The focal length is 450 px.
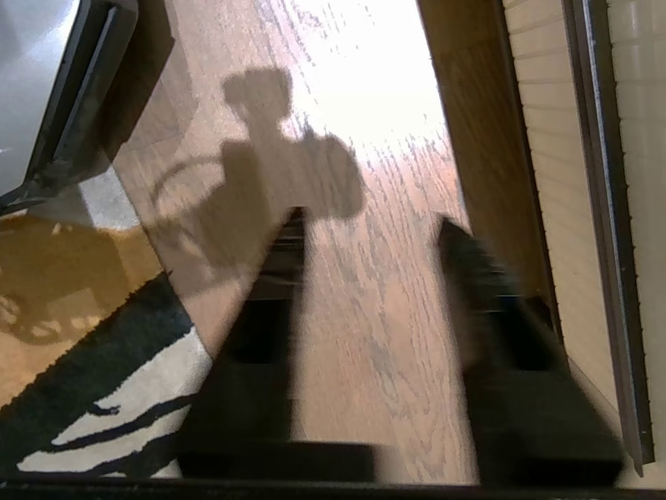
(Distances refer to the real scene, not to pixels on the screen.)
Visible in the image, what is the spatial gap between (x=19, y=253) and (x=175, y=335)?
0.722 ft

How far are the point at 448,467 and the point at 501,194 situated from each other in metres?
0.42

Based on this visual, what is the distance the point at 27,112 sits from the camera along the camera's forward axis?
284mm

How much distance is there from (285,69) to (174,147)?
160mm

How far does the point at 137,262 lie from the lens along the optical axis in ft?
1.87

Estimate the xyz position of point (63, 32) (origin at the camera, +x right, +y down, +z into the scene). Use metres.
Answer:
(-0.160, -0.129, 0.263)

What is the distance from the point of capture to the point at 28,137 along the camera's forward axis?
0.29 metres

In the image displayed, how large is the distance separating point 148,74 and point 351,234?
0.30 meters

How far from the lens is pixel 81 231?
1.822ft

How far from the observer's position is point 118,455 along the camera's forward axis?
66.2cm

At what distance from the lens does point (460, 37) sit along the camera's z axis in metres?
0.50

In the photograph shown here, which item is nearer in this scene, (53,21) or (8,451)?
(53,21)

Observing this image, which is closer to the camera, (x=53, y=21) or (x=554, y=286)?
(x=53, y=21)

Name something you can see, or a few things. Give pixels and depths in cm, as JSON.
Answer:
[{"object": "patterned rug", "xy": [94, 410], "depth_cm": 63.6}]

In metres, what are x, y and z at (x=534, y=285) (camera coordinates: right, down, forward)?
(0.266, 0.047, 0.591)

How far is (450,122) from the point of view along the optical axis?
525mm

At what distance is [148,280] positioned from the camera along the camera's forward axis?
1.896ft
